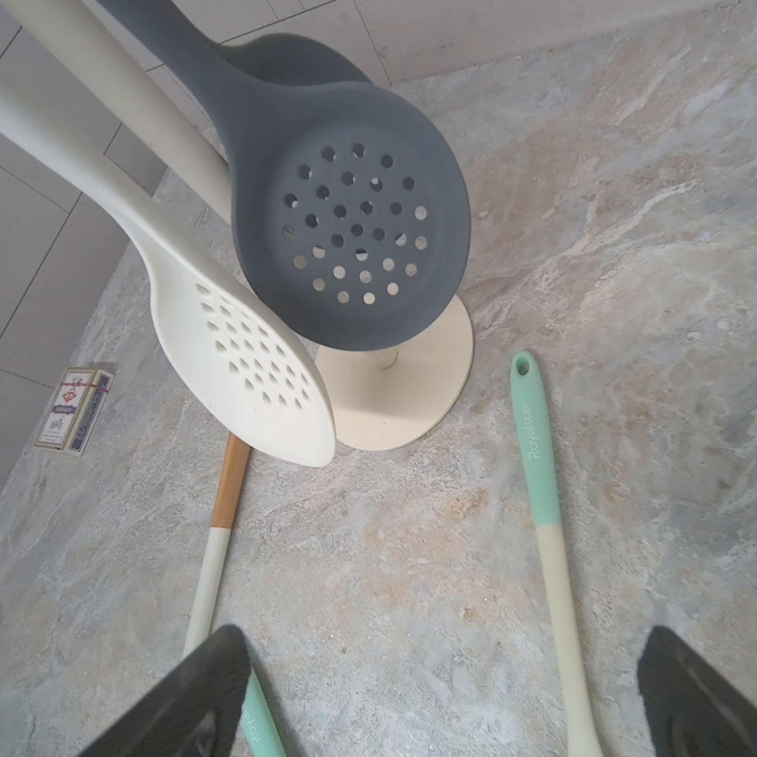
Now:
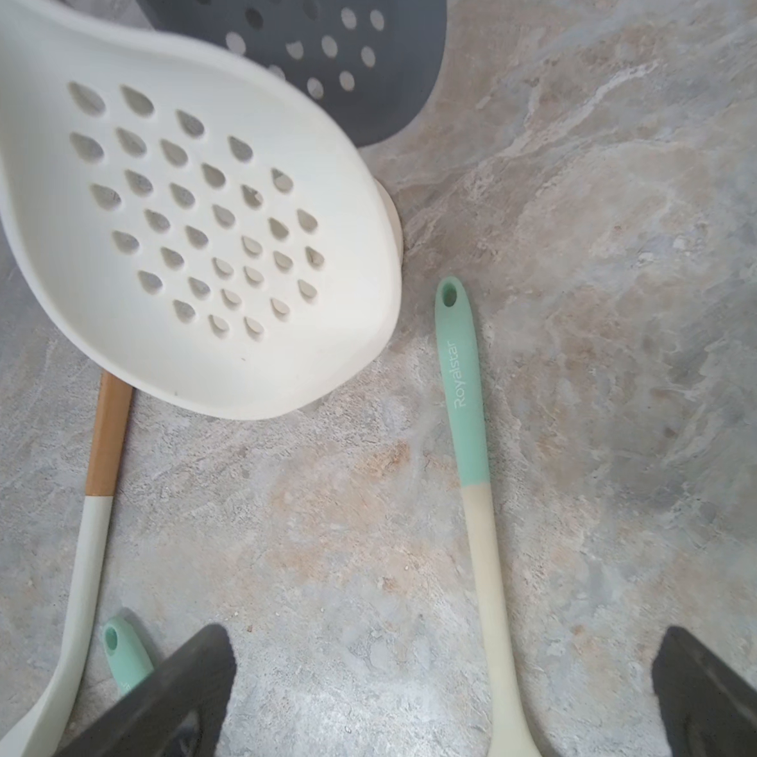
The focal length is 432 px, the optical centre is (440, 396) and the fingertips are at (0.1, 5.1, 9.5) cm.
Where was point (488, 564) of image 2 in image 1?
[561, 597]
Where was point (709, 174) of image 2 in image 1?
[746, 268]
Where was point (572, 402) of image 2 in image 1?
[633, 457]
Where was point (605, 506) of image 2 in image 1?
[666, 549]
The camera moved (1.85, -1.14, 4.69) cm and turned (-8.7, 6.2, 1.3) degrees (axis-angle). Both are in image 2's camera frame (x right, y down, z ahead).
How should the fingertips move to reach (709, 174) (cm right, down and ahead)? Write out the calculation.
In image 1: (746, 268)
Lens distortion: small, but non-square pixels can throw off triangulation
Estimated depth ~ 22.1 cm
Right of the camera ~ 13.8 cm
Down from the camera ~ -10.6 cm
From the fingertips = (right, down, depth) - fingertips = (13.8, -10.6, 22.1) - (0.1, 5.1, 9.5) = (13.7, -15.7, 12.6) cm
Between the fingers? no
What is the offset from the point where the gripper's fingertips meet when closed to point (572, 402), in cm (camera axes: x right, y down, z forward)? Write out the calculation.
In image 1: (633, 457)
Lens distortion: small, but non-square pixels can throw off triangulation
Estimated depth ~ 21.8 cm
Right of the camera = (x - centre x) * depth / focal length = (572 - 440) * 21.8 / 432 = 6.7 cm
Down from the camera = (y - centre y) * depth / focal length = (402 - 396) * 21.8 / 432 = 0.3 cm
From the fingertips = (right, down, depth) - fingertips = (6.7, 0.3, 21.8) - (0.1, 5.1, 9.5) = (6.6, -4.8, 12.3) cm
Between the fingers? no
